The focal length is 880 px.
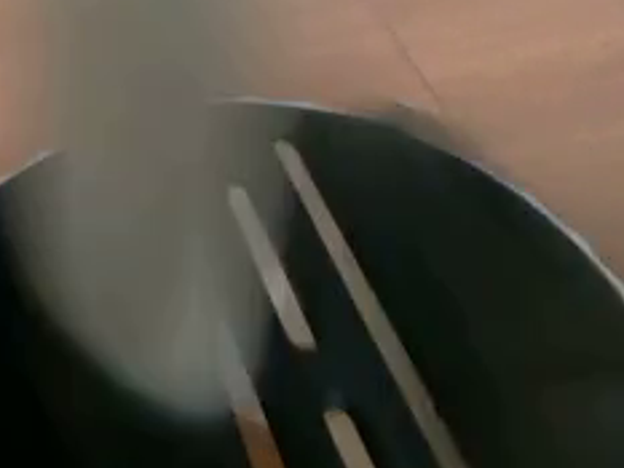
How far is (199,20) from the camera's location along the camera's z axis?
0.527 metres

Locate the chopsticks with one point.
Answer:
(389,346)

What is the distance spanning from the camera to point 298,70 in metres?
0.510

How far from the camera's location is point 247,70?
503 mm

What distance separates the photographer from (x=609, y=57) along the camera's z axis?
1.784 ft

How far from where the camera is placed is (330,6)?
0.552 meters

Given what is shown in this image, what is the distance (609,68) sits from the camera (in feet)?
1.762
